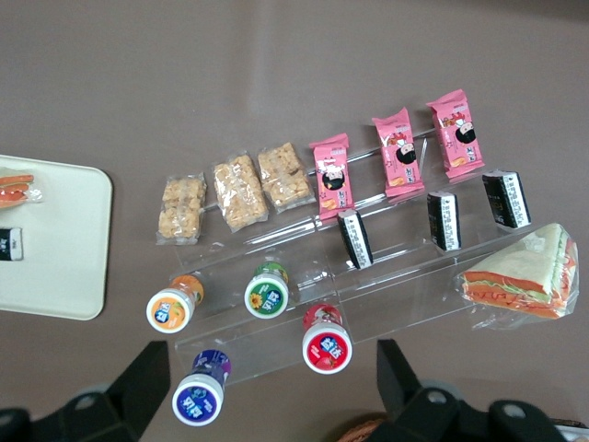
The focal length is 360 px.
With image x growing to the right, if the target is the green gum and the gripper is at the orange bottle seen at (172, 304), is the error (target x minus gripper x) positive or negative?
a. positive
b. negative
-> a
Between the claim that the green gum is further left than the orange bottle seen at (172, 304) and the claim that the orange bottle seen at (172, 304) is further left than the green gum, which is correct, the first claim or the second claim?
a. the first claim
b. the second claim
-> b
